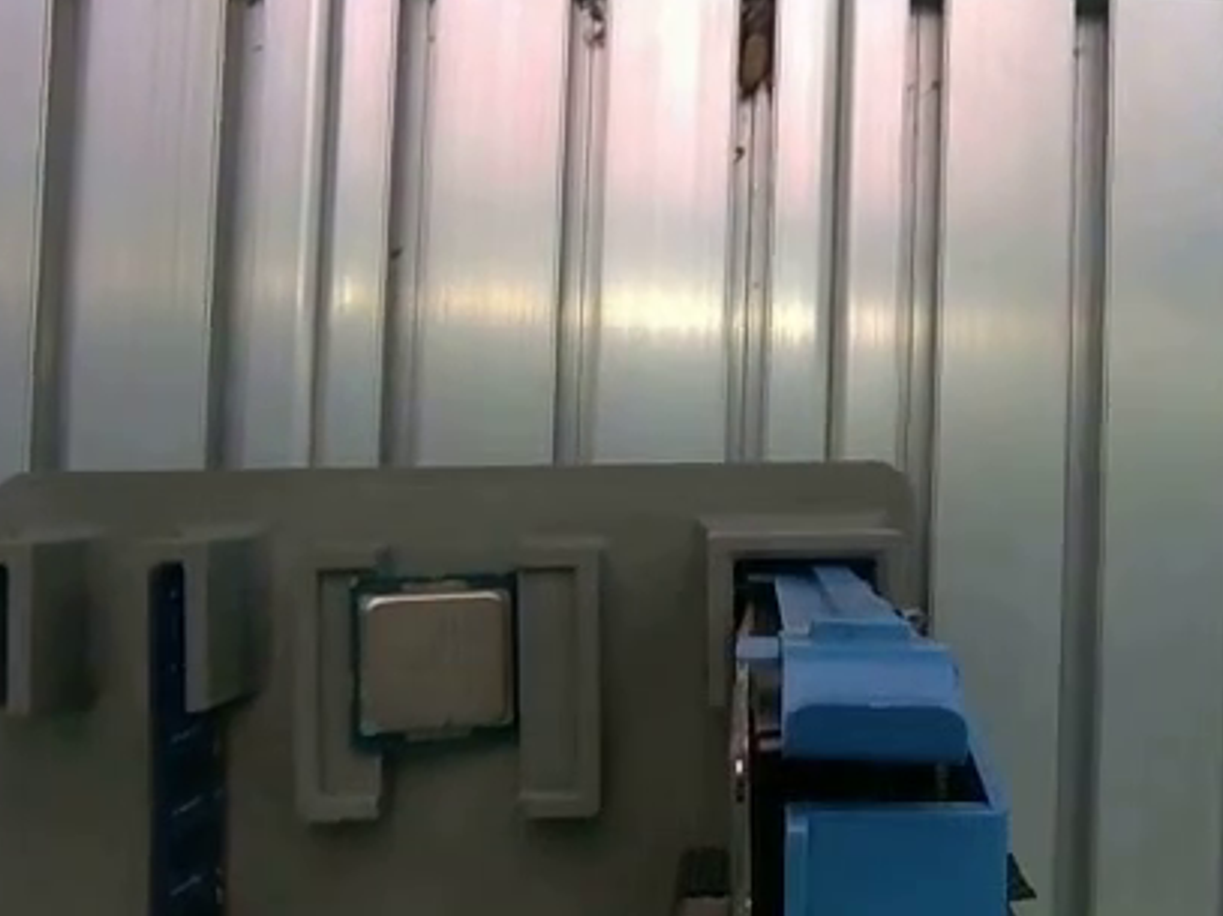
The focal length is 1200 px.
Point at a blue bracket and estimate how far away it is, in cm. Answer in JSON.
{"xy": [869, 890], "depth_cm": 11.2}
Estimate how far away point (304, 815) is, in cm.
25.3
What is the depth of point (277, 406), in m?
0.275
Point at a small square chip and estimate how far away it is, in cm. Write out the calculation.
Pixel: (434, 659)
Endpoints: (359, 660), (512, 660)
Size in pixels = 512 - 359 = 153 px
True size ~ 3.2 cm
Distance from the camera = focal length * true size / size in pixels = 1200 * 3.2 / 153 = 25.1 cm
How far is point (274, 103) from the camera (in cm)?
27.8
